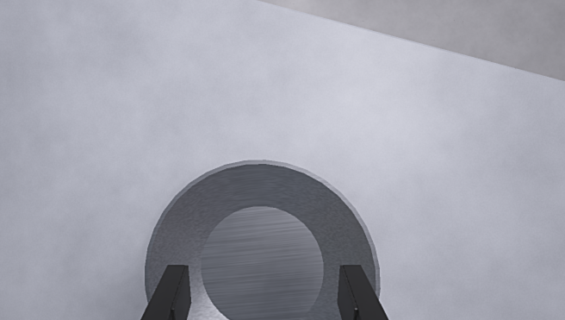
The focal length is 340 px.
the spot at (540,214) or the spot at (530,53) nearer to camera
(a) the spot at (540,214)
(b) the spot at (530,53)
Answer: a
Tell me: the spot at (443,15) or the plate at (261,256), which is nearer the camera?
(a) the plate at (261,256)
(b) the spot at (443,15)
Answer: a
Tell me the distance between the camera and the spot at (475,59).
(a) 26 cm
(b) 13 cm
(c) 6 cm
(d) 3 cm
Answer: a
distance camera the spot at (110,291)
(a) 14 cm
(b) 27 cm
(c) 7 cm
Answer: b
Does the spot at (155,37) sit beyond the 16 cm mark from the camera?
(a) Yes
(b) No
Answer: a
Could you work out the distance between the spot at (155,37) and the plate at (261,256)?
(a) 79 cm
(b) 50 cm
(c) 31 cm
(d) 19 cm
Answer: d
